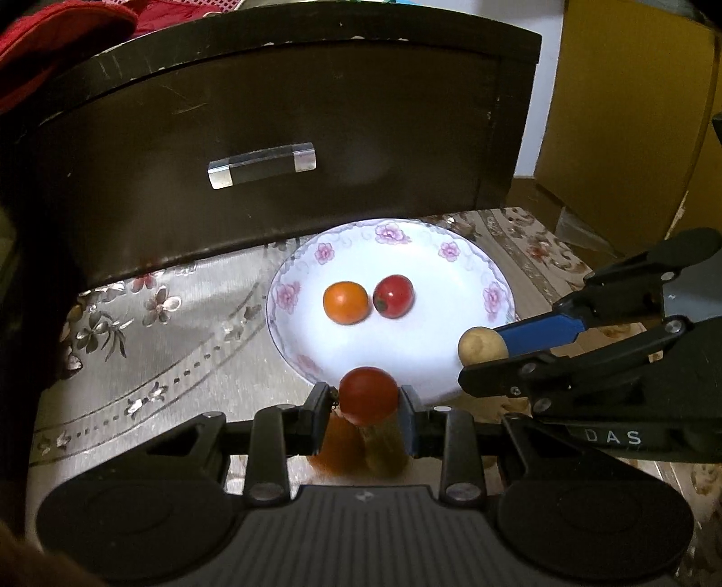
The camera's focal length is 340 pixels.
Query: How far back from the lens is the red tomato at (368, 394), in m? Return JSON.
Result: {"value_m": 0.143}
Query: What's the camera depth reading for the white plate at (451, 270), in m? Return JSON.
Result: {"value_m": 0.280}
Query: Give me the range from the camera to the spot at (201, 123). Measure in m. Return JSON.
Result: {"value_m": 0.214}
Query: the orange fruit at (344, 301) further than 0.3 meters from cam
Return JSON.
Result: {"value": false}
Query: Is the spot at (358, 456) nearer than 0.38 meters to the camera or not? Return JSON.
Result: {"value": true}
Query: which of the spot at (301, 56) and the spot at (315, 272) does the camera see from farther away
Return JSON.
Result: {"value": "spot at (315, 272)"}
